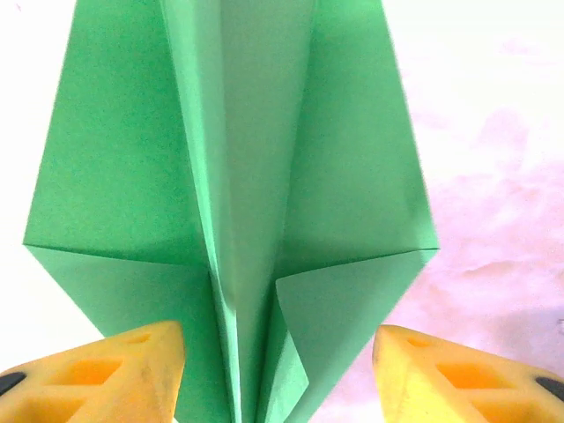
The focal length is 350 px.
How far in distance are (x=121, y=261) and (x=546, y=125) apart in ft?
0.508

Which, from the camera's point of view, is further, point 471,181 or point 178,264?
point 471,181

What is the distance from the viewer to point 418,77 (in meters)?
0.120

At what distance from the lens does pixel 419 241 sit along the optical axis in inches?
4.49

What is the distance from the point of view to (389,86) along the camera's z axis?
111 millimetres

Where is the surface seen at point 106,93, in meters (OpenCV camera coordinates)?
(-0.049, -0.034, 0.098)

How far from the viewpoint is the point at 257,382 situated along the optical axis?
4.26 inches

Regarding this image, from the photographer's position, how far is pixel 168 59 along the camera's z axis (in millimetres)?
102

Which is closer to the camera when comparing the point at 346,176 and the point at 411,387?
the point at 411,387

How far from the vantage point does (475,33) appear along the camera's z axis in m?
0.118

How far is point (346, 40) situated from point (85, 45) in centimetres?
7.7

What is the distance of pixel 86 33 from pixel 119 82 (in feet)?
0.054

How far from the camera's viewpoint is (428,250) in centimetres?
11.5

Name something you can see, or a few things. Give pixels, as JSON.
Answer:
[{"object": "paper plane", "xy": [256, 176]}]

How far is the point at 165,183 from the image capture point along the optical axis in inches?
4.03

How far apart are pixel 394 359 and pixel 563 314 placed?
0.114 m

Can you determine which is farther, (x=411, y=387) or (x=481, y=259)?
(x=481, y=259)

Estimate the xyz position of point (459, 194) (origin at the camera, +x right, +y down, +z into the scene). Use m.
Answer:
(0.069, -0.008, 0.130)
